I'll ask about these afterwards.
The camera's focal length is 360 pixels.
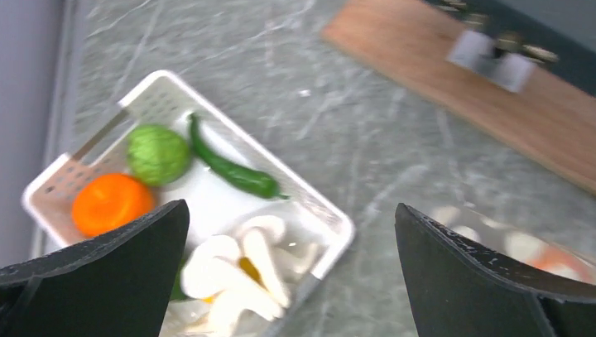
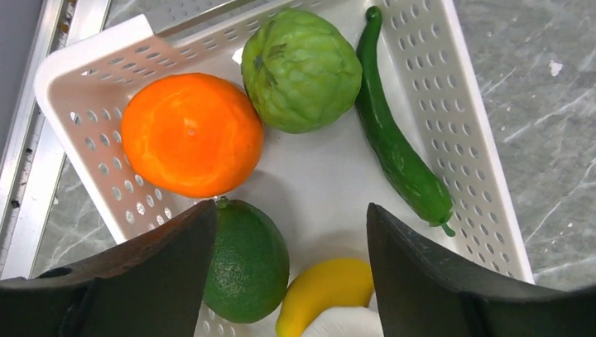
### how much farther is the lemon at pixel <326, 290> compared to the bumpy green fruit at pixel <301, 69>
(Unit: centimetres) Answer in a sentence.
From the viewpoint, the lemon at pixel <326, 290> is farther than the bumpy green fruit at pixel <301, 69> by approximately 4.2 cm.

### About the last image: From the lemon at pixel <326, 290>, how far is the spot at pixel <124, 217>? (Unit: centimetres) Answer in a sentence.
Between the lemon at pixel <326, 290> and the spot at pixel <124, 217>, the distance is 13.1 cm.

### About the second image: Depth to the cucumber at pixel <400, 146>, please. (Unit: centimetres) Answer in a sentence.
Relative to the camera, the cucumber at pixel <400, 146> sits at a depth of 24.7 cm.

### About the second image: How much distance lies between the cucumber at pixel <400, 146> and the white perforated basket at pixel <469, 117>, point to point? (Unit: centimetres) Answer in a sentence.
As the crow flies, the cucumber at pixel <400, 146> to the white perforated basket at pixel <469, 117> is 5.6 cm.

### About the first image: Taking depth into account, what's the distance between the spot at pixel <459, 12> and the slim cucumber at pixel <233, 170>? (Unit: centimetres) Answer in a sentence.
Measured in 3D, the distance from the spot at pixel <459, 12> to the slim cucumber at pixel <233, 170> is 29.3 cm.

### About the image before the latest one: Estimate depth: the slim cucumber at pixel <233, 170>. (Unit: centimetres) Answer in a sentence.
The estimated depth of the slim cucumber at pixel <233, 170> from the camera is 43.2 cm.

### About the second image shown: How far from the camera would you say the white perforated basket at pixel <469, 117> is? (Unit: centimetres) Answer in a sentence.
The distance between the lens and the white perforated basket at pixel <469, 117> is 20.0 cm.

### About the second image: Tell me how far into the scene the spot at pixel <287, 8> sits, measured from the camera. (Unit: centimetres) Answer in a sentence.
The distance from the camera to the spot at pixel <287, 8> comes out to 21.2 cm.

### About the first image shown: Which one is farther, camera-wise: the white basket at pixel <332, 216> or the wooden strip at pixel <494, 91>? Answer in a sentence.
Of the pair the white basket at pixel <332, 216> and the wooden strip at pixel <494, 91>, the one farther out is the wooden strip.

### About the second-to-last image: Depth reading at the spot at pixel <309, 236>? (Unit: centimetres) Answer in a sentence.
The picture puts the spot at pixel <309, 236> at a depth of 42.8 cm.

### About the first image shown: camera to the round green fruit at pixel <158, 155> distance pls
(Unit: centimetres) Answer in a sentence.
The range from the camera to the round green fruit at pixel <158, 155> is 40.6 cm.

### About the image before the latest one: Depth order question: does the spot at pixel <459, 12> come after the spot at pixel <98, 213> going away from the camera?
no

